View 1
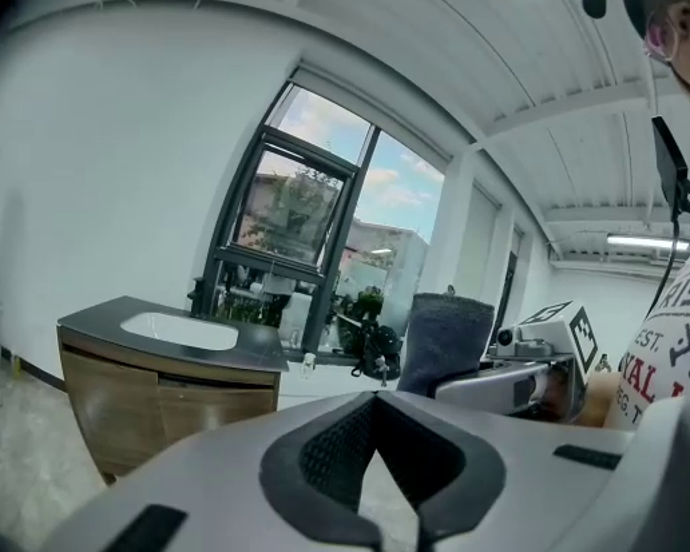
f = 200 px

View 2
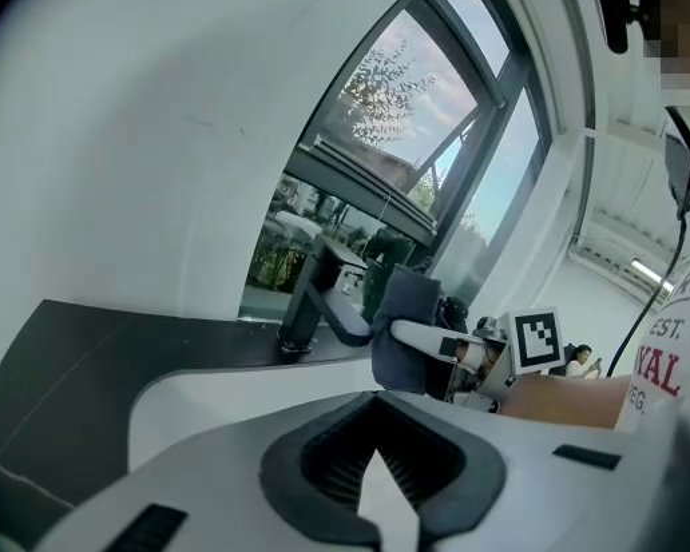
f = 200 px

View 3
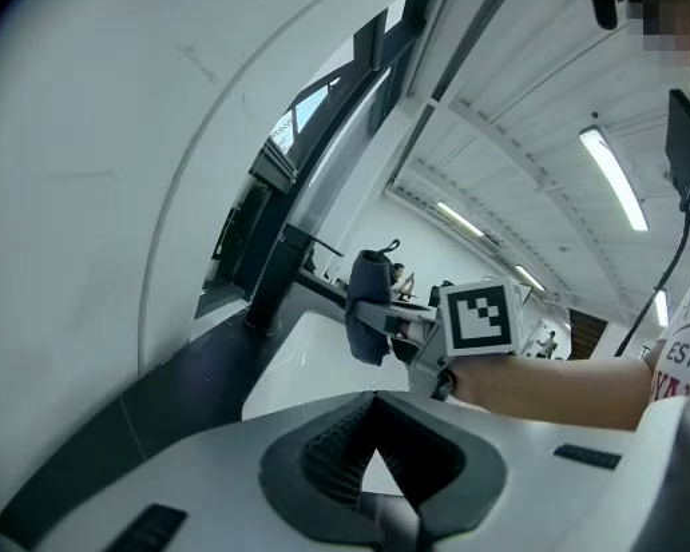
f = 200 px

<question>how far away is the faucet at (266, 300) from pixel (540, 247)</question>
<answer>approx 5.00 m</answer>
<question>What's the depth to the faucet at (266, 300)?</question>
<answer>0.32 m from the camera.</answer>
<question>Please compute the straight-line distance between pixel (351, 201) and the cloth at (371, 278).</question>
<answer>I get 1.74 m.</answer>
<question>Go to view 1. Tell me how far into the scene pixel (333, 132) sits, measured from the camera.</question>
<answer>Looks like 1.49 m.</answer>
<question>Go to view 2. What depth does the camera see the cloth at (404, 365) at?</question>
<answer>Somewhere near 0.21 m.</answer>
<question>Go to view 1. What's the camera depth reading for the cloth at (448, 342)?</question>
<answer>About 0.12 m.</answer>
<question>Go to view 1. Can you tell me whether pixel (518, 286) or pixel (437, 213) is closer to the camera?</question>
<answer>That would be pixel (437, 213).</answer>
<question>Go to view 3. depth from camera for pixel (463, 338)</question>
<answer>It's 0.15 m away.</answer>
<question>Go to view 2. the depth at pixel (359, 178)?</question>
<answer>0.63 m.</answer>
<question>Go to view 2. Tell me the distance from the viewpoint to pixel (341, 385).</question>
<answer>Roughly 0.31 m.</answer>
